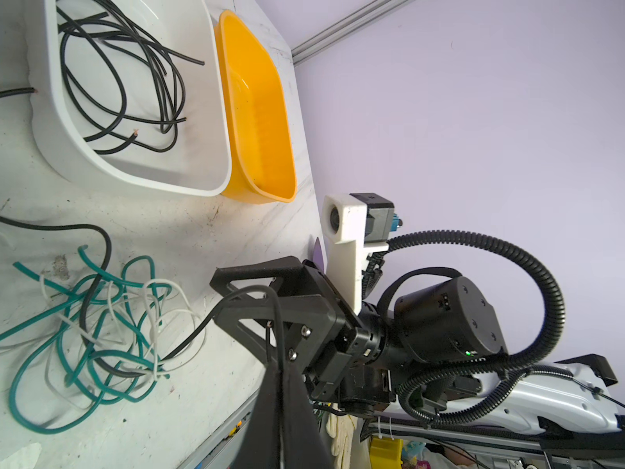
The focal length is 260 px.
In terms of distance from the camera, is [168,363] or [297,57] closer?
[168,363]

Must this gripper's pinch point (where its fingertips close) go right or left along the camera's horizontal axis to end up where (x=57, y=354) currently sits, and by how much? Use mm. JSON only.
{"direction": "left", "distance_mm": 168}

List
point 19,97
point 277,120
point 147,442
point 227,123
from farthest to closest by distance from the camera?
point 277,120, point 227,123, point 147,442, point 19,97

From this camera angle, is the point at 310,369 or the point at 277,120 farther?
the point at 277,120

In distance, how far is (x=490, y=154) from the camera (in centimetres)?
64.6

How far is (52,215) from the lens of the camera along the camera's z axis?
176 millimetres

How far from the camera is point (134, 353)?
216mm

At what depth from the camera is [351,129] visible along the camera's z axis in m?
0.76

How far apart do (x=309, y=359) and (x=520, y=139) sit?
26.97 inches

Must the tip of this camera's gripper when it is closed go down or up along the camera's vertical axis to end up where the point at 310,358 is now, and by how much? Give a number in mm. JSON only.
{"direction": "down", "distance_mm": 34}

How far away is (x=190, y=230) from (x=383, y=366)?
246 millimetres

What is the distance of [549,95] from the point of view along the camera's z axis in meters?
0.60

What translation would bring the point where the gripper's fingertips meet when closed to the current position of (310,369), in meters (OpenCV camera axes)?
(0.009, 0.046, 0.107)

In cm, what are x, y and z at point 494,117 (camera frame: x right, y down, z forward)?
(40.5, -24.7, 64.1)

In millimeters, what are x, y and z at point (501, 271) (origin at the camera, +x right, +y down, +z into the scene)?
(420, 78, 646)

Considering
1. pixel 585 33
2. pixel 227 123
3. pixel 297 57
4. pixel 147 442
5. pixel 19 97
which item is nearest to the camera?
pixel 19 97

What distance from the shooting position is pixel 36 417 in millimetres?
153

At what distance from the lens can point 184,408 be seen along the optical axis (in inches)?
9.95

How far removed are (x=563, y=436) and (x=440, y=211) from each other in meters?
0.43

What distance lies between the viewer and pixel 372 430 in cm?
73.1

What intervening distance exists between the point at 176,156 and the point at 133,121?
0.177ft

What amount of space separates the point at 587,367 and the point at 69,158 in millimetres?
571

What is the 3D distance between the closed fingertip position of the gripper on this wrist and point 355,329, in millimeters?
107

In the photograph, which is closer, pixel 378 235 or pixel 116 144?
pixel 378 235

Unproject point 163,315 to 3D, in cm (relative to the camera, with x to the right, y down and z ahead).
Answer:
(-14.6, 7.4, 24.4)

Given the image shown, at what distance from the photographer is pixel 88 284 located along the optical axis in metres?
0.19

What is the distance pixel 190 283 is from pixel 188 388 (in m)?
0.10
